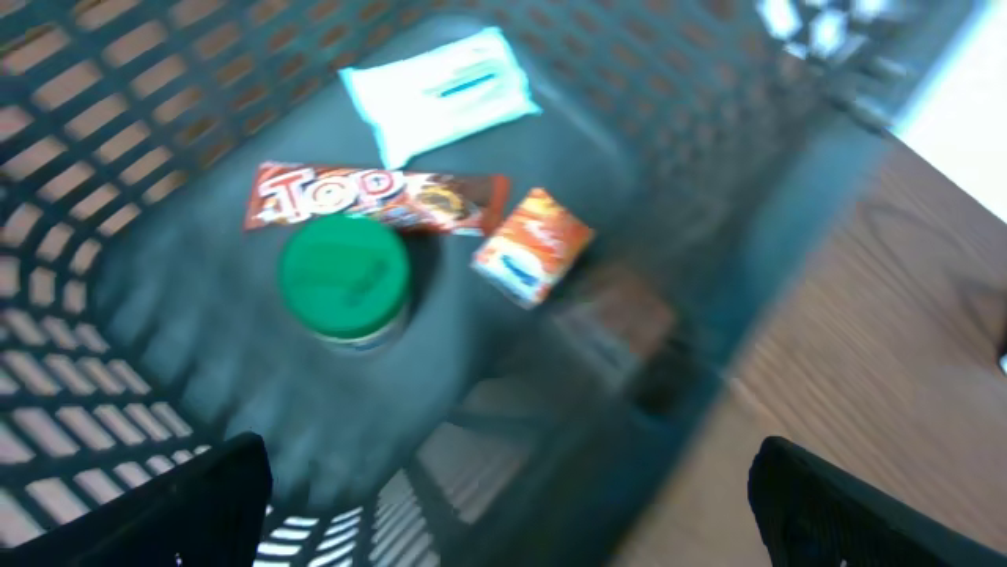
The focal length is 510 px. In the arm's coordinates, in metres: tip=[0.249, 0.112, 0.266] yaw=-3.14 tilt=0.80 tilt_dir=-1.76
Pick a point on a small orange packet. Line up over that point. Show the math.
Small orange packet: pixel (535, 244)
Spot straight below the gripper: (429, 456)
Gap right in the image: about 0.061 m
Gap up in the image: about 0.138 m
Image right, in the arm's axes = (cos(yaw), sin(yaw)) = (cos(-3.14), sin(-3.14)) = (-1.000, -0.002)
Image up, in the arm's axes = (-sin(yaw), cos(yaw)) = (0.002, -1.000)
Move = gap right * image right + gap up * image up = 0.061 * (-1.000, -0.002) + 0.138 * (0.002, -1.000) = (-0.061, -0.138) m
Target = tip + move = (0.249, 0.112) + (-0.061, -0.138) = (0.188, -0.026) m
Length of the move = sqrt((-0.061)^2 + (-0.138)^2) = 0.151 m
Lined up to begin with (within 0.02 m)? 0.151 >= 0.02, so no
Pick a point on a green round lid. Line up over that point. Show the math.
Green round lid: pixel (345, 279)
Spot straight below the gripper: (429, 456)
Gap right in the image: about -0.054 m
Gap up in the image: about 0.088 m
Image right, in the arm's axes = (cos(yaw), sin(yaw)) = (cos(-3.14), sin(-3.14)) = (-1.000, -0.002)
Image up, in the arm's axes = (-sin(yaw), cos(yaw)) = (0.002, -1.000)
Move = gap right * image right + gap up * image up = -0.054 * (-1.000, -0.002) + 0.088 * (0.002, -1.000) = (0.054, -0.088) m
Target = tip + move = (0.249, 0.112) + (0.054, -0.088) = (0.303, 0.024) m
Length of the move = sqrt(0.054^2 + (-0.088)^2) = 0.103 m
Lined up to begin with (within 0.02 m)? 0.103 >= 0.02, so no
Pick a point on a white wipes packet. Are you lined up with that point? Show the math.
White wipes packet: pixel (441, 92)
Spot straight below the gripper: (429, 456)
Gap right in the image: about -0.009 m (measured parallel to the ground, though from here the point appears right of the landing spot)
Gap up in the image: about 0.260 m
Image right, in the arm's axes = (cos(yaw), sin(yaw)) = (cos(-3.14), sin(-3.14)) = (-1.000, -0.002)
Image up, in the arm's axes = (-sin(yaw), cos(yaw)) = (0.002, -1.000)
Move = gap right * image right + gap up * image up = -0.009 * (-1.000, -0.002) + 0.260 * (0.002, -1.000) = (0.010, -0.260) m
Target = tip + move = (0.249, 0.112) + (0.010, -0.260) = (0.259, -0.148) m
Length of the move = sqrt(0.010^2 + (-0.260)^2) = 0.260 m
Lined up (within 0.02 m)? 0.260 >= 0.02, so no
